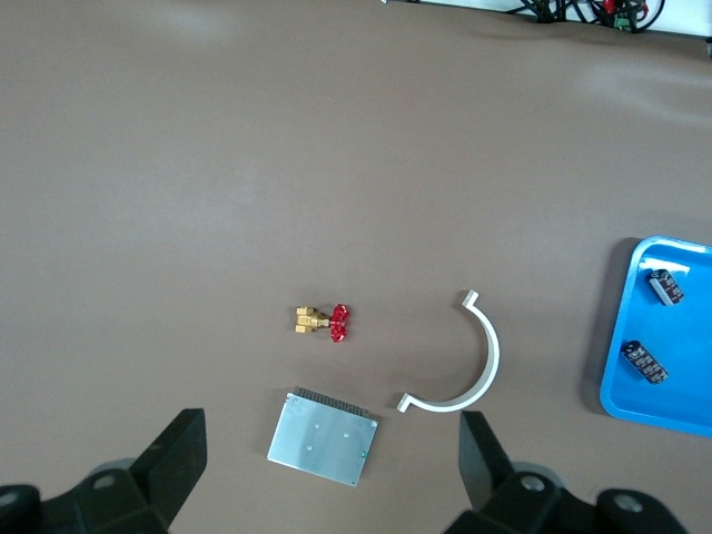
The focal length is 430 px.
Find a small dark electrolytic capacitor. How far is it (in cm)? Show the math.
Pixel: (661, 280)
Edges: (654, 270), (676, 303)
Span in the image = √((676 - 654)² + (303 - 270)²) = 40 px
True span ≈ 5.4 cm
Depth = focal length × true span / span in the image = 430 × 5.4 / 40 = 58.0 cm
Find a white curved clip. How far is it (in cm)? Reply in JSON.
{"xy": [465, 399], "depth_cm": 60.5}
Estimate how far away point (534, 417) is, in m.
0.63
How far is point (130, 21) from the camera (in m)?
0.60
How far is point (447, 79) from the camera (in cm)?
61.1
